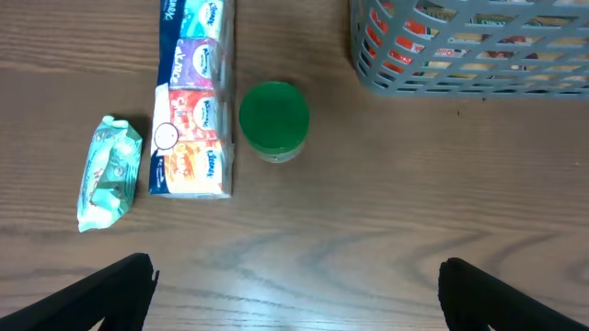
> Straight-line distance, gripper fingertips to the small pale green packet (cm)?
~28.9 centimeters
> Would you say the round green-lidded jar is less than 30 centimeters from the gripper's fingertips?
Yes
